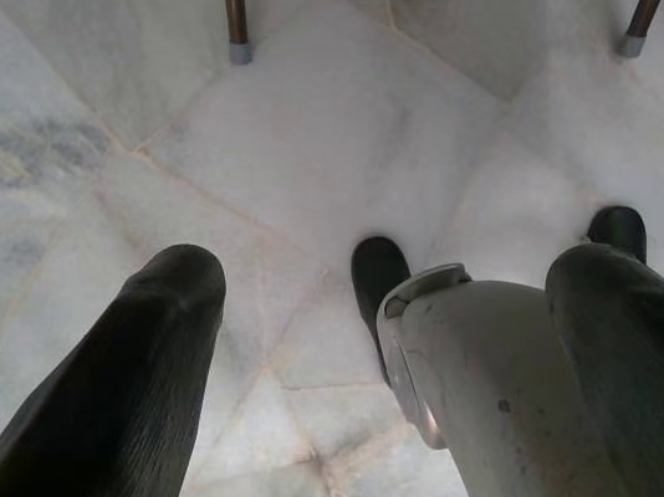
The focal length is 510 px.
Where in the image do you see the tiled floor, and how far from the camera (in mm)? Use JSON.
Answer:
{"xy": [361, 108], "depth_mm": 582}

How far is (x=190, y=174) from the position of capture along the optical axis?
1.940 ft

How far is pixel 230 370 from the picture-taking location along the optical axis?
1.997 feet

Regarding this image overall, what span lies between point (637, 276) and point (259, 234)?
0.531 meters

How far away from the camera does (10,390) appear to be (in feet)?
2.041

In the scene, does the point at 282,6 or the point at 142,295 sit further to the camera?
the point at 282,6

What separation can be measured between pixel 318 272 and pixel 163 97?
269mm

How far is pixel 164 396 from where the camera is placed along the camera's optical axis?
0.070m

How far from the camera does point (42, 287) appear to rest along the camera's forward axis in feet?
2.001

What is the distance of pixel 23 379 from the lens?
0.621 m

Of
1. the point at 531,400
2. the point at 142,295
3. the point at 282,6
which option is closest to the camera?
the point at 142,295

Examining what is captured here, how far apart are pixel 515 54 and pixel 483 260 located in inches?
9.54

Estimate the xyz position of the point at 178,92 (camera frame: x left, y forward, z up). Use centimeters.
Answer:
(17.5, 58.4, 17.8)

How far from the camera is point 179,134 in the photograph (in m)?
0.588

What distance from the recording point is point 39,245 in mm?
606

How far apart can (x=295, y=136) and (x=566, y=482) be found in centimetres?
52.1

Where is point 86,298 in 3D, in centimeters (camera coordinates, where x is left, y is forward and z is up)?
(28.9, 60.9, -5.9)
